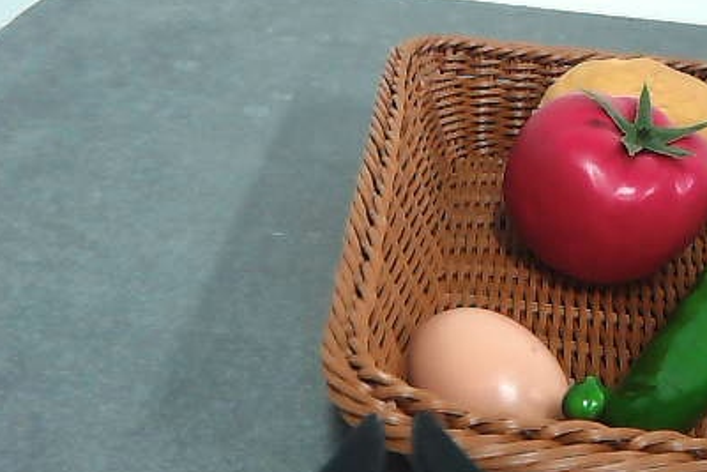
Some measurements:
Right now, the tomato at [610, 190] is 20.0 cm from the gripper tips.
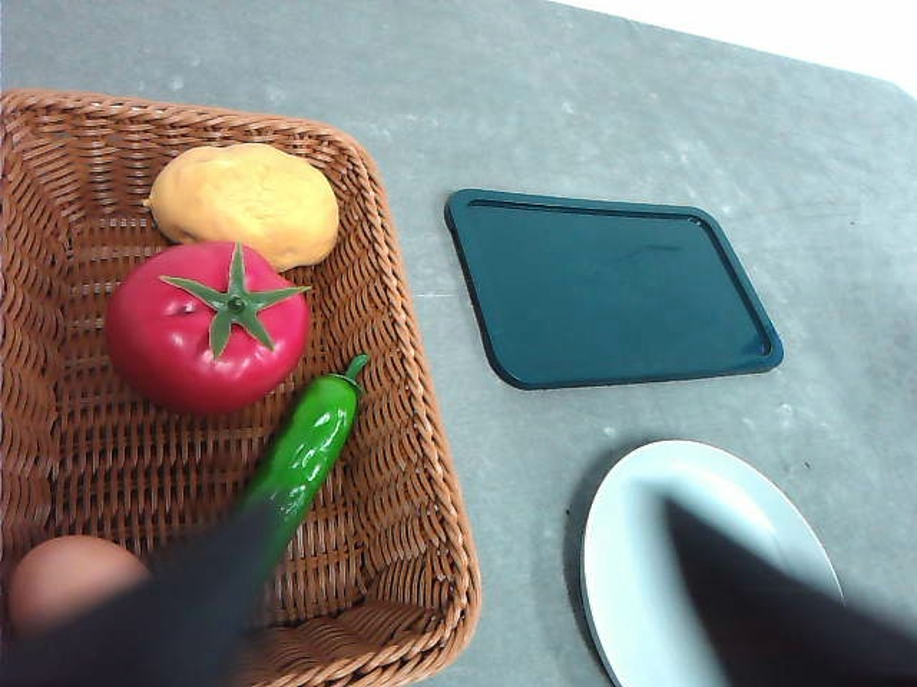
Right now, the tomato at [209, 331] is 18.6 cm from the gripper tips.
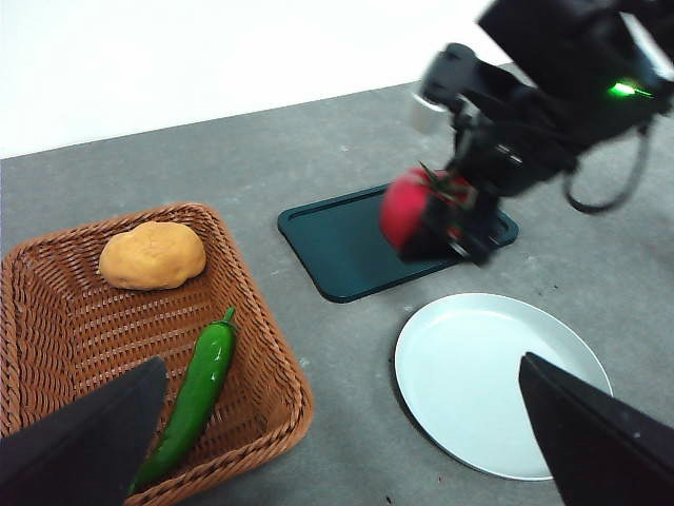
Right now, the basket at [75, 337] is 39.9 cm from the gripper tips.
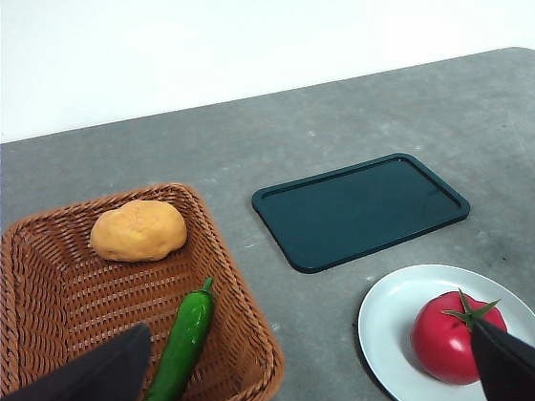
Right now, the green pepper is 28.3 cm from the gripper tips.
